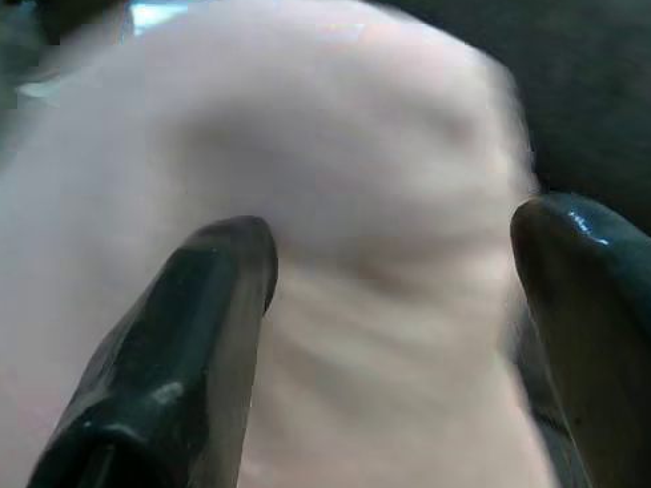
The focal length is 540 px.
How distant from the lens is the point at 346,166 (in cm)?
10.0

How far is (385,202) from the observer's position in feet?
0.330

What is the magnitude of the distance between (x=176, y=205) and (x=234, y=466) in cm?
5.1

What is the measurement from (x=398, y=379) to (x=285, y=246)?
37 mm

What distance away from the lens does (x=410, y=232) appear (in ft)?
0.334

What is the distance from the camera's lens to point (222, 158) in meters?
0.102

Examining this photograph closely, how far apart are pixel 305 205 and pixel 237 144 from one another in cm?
1.8

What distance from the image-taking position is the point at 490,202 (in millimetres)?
110

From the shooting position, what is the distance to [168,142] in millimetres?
101

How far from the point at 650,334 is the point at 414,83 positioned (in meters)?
0.068

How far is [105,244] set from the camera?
0.318 feet

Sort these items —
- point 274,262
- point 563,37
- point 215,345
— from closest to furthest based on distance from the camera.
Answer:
point 215,345 → point 274,262 → point 563,37

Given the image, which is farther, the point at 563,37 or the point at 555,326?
the point at 563,37

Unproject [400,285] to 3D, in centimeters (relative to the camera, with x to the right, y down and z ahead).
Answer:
(1.5, 0.8, 10.9)

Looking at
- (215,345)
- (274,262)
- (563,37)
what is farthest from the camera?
(563,37)

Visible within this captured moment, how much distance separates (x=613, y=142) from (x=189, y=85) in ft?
1.519

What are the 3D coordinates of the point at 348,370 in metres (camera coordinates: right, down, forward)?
(0.005, 0.026, 0.110)

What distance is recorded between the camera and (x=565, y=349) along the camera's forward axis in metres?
0.077

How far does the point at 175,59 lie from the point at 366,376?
7.5 centimetres

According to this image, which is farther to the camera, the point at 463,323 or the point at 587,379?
the point at 463,323

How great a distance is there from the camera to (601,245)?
0.232 feet

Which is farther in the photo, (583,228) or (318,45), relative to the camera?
(318,45)

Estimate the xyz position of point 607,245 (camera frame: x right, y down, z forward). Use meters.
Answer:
(0.037, 0.000, 0.070)
